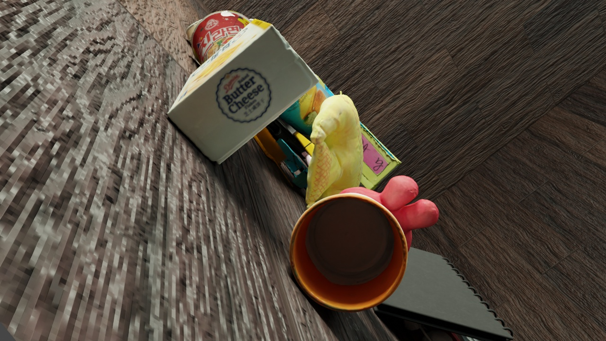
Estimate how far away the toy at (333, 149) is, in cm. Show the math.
Edge pixels: (339, 92), (332, 195)
Actual size: about 13.4 cm
Size in the image = sqrt((339 - 332)^2 + (195 - 92)^2) = 103 px
Focal length: about 430 px
Depth = focal length * actual size / size in the image = 430 * 13.4 / 103 = 55.9 cm
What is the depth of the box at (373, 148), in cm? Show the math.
Edge pixels: (317, 76), (400, 162)
Actual size: about 22.0 cm
Size in the image = sqrt((400 - 317)^2 + (162 - 76)^2) = 120 px
Depth = focal length * actual size / size in the image = 430 * 22.0 / 120 = 78.8 cm
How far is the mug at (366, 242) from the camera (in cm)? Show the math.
Edge pixels: (289, 252), (407, 252)
Actual size: about 9.6 cm
Size in the image = 407 - 289 = 118 px
Depth = focal length * actual size / size in the image = 430 * 9.6 / 118 = 35.0 cm
